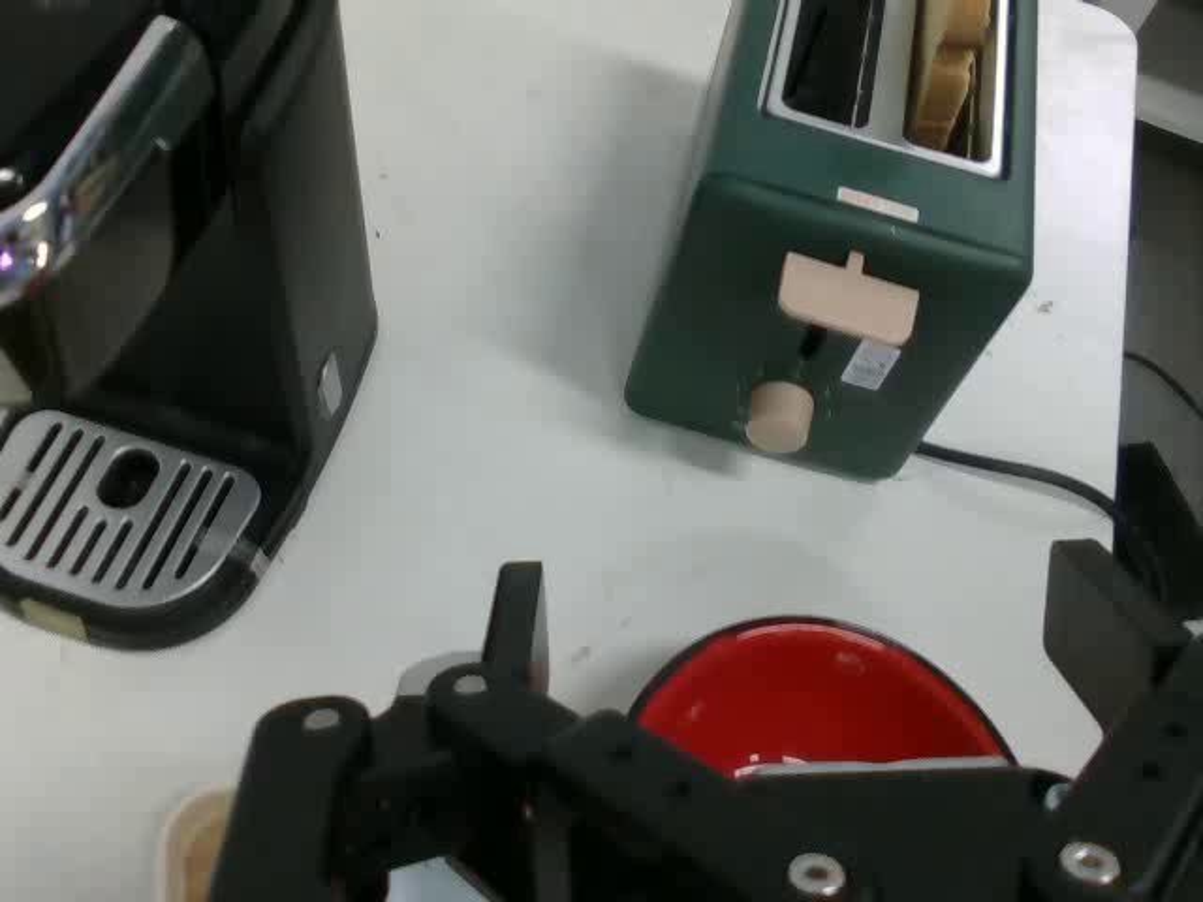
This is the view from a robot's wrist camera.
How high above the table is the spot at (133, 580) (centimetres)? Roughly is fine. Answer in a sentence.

Relative to the table, the height of the spot at (133, 580) is 2cm.

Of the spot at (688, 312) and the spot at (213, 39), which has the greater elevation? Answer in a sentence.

Of the spot at (688, 312) and the spot at (213, 39), the spot at (213, 39) is higher.

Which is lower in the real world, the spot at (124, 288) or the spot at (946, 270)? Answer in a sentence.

The one that's lower is the spot at (946, 270).

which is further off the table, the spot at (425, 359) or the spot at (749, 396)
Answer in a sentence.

Of the spot at (425, 359) and the spot at (749, 396), the spot at (749, 396) is higher.

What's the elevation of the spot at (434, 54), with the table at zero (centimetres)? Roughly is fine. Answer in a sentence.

The spot at (434, 54) is 0cm above the table.

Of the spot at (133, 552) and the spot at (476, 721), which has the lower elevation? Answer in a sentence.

The one that's lower is the spot at (133, 552).

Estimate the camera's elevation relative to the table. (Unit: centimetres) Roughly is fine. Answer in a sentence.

The lens's height over the table is 44cm.

